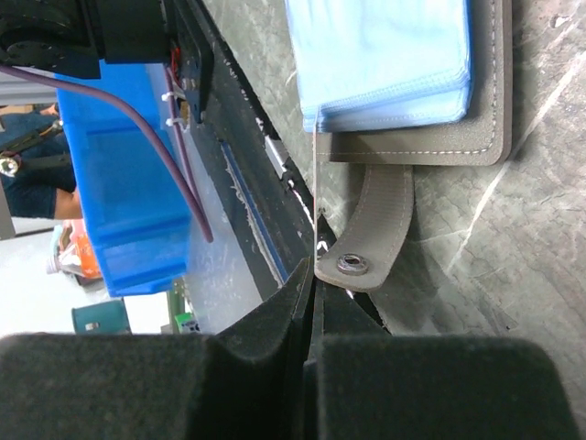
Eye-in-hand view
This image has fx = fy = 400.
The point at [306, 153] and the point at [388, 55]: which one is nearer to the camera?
the point at [388, 55]
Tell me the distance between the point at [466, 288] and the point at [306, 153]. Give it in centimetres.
11 centimeters
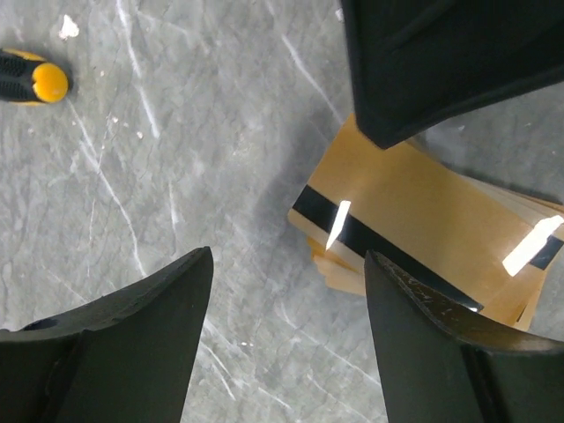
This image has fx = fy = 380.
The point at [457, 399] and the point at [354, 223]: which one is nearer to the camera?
the point at [457, 399]
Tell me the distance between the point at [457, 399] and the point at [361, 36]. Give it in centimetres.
8 centimeters
